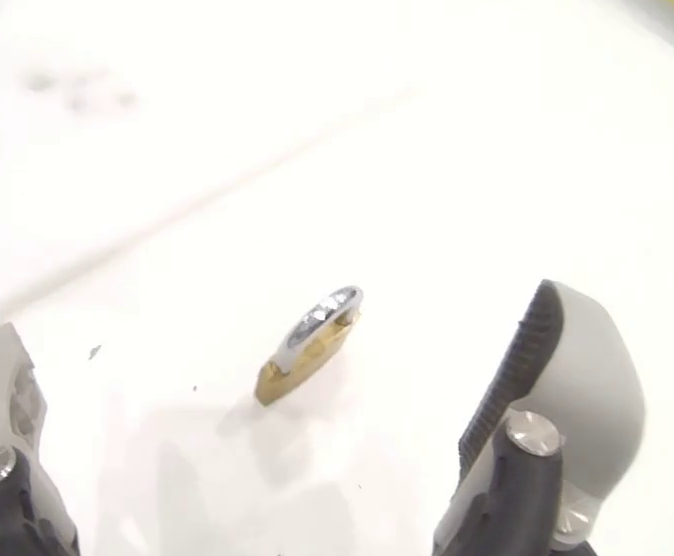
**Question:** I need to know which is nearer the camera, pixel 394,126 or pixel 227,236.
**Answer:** pixel 227,236

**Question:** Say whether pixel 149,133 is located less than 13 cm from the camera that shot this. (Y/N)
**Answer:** N

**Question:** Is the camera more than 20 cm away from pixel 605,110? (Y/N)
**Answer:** Y

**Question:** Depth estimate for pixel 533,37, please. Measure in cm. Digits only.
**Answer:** 34.0

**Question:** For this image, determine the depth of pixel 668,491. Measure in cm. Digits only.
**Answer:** 21.7

